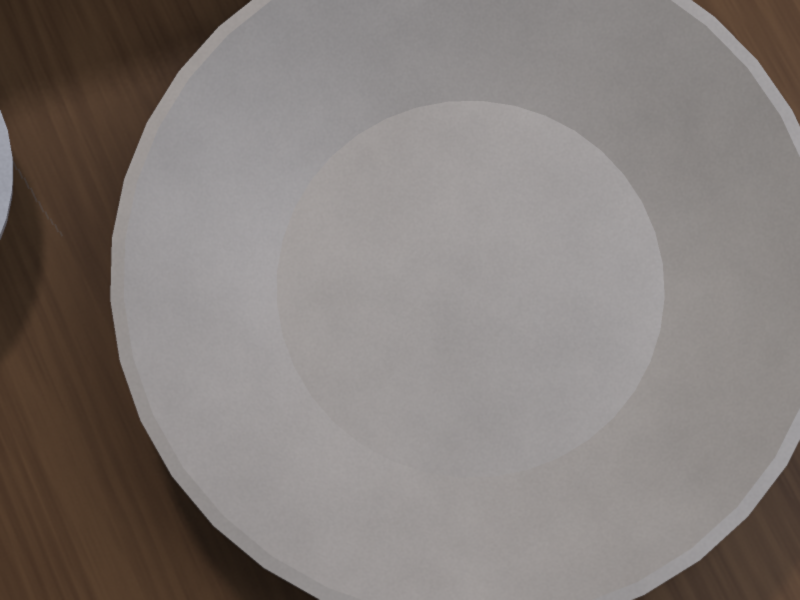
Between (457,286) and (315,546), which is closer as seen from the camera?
(315,546)

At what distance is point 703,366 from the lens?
1.194 feet

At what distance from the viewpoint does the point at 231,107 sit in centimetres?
37.1

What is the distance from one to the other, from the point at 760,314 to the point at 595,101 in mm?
65

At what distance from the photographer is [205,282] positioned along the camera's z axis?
1.203 feet

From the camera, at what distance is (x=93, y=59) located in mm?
393

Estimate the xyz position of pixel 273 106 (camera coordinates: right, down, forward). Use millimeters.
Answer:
(-30, -46, 376)

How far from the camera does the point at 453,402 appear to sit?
0.368m

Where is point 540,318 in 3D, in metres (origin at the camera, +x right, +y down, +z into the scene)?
(0.033, 0.004, 0.373)

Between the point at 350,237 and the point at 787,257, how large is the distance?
10.1cm

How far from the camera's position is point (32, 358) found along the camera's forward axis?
0.376m

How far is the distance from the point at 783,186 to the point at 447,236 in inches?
3.09

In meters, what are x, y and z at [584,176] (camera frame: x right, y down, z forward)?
(0.044, -0.030, 0.381)

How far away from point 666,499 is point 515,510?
34 millimetres

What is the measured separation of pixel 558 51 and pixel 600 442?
9.4 centimetres

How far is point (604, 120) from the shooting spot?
1.249 feet

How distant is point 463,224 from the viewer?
378mm

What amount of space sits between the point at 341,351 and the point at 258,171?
0.155 feet

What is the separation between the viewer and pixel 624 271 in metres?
0.375

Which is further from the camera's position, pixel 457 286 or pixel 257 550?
pixel 457 286

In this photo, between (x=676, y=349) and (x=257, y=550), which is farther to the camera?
(x=676, y=349)
